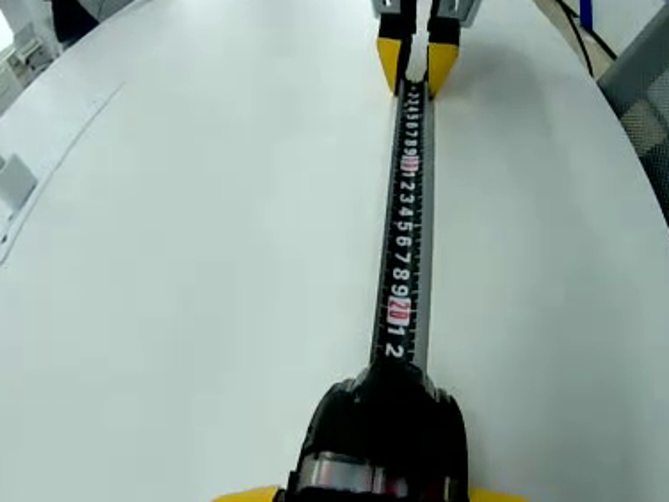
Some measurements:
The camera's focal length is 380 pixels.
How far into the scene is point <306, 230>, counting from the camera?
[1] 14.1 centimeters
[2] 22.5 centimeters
2

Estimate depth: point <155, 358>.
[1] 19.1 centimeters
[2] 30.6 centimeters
1

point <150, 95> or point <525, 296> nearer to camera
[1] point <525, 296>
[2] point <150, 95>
1

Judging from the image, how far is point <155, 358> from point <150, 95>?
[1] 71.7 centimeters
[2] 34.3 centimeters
2

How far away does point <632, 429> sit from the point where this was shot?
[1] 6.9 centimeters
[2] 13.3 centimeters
2

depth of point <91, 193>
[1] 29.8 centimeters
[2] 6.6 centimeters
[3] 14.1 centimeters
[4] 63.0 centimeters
1

